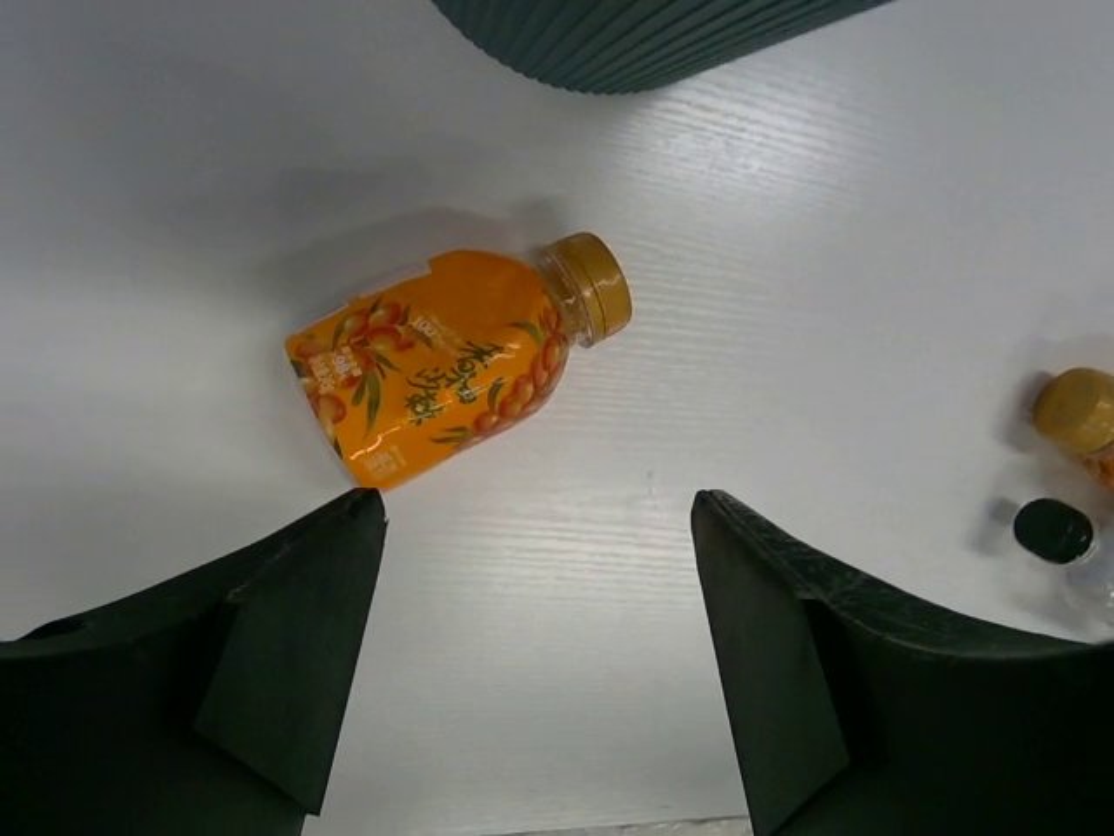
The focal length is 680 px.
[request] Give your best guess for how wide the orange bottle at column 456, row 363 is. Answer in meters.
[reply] 0.062
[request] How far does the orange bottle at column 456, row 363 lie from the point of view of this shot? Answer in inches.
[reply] 8.6
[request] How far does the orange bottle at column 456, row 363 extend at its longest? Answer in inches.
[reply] 4.5
